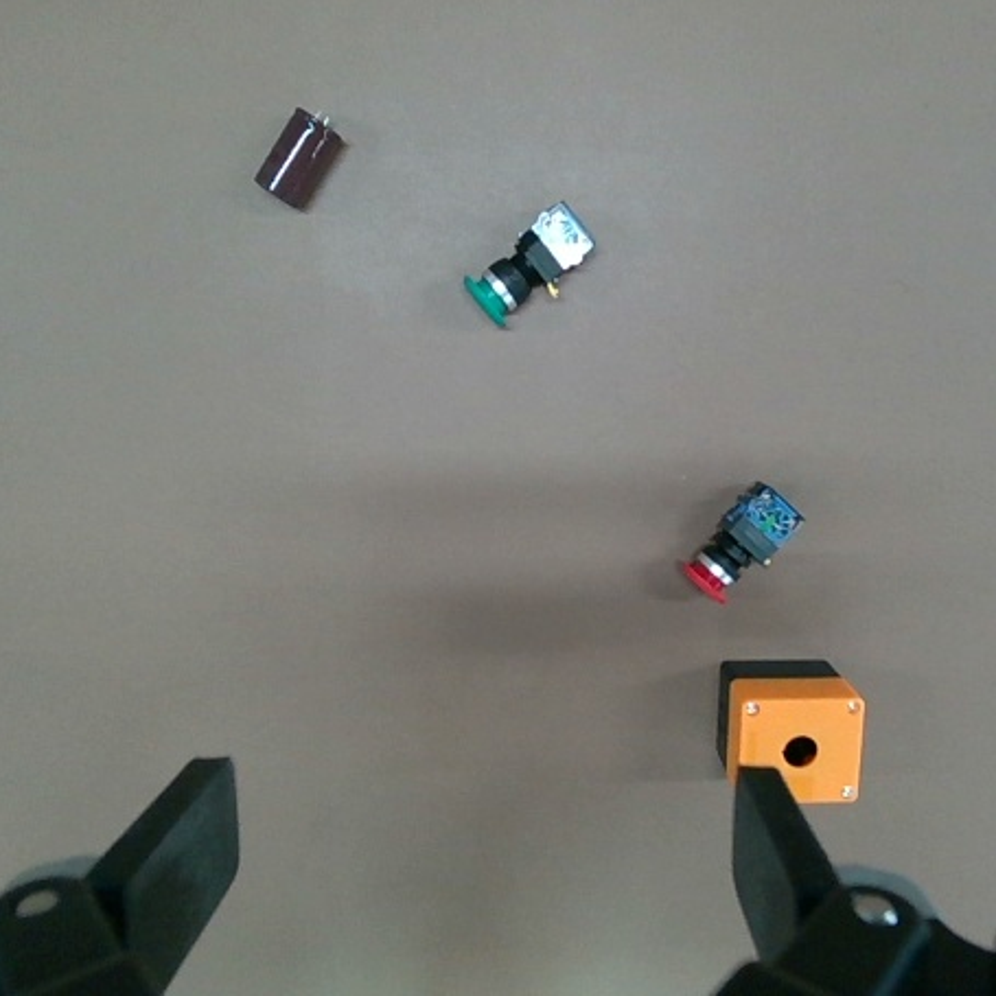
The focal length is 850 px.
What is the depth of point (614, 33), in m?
0.51
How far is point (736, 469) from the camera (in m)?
0.56
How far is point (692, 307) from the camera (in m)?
0.54
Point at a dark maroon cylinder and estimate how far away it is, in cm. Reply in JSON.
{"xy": [307, 147], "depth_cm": 49.5}
